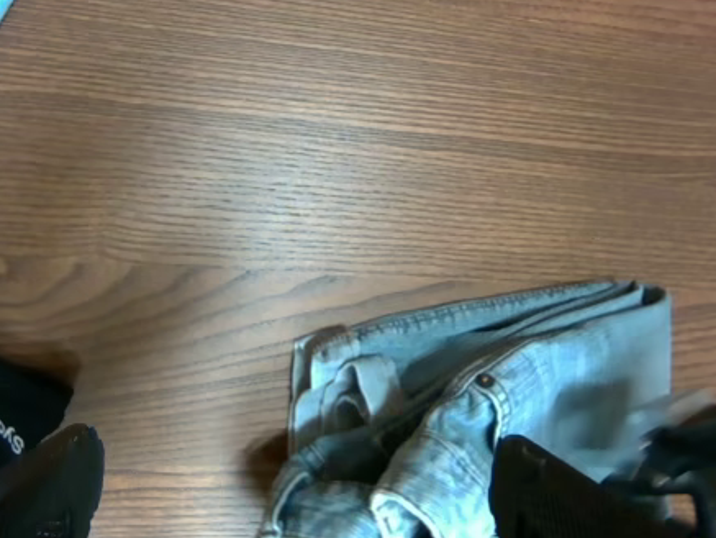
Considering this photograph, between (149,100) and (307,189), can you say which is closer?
(149,100)

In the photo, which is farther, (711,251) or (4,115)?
(711,251)

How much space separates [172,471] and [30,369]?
0.10 metres

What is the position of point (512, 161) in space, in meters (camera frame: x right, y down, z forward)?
(0.100, -0.071, 0.362)

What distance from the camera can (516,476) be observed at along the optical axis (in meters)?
0.09

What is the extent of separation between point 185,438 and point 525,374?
207mm

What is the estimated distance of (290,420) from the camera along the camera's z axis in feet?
1.08

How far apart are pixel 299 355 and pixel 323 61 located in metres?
0.18

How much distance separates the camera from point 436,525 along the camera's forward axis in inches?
9.91

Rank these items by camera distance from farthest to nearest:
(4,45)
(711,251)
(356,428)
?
(711,251) > (356,428) > (4,45)

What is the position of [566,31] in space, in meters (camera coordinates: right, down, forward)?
(0.136, -0.157, 0.365)

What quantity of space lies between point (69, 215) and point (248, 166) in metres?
0.10

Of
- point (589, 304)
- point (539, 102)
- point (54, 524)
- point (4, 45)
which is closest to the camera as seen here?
point (54, 524)

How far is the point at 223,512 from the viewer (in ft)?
1.05

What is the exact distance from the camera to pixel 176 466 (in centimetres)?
30.9

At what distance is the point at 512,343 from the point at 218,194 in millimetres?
207

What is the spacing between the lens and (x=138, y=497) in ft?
1.00

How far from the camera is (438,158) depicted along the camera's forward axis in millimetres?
344

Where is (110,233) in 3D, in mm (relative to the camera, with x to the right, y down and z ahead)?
(-138, -20, 284)

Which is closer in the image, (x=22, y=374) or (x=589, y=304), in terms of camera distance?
(x=22, y=374)

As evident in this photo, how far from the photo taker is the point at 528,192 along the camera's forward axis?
368 mm

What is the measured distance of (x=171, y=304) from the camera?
29.9 cm

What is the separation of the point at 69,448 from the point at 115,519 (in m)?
0.27
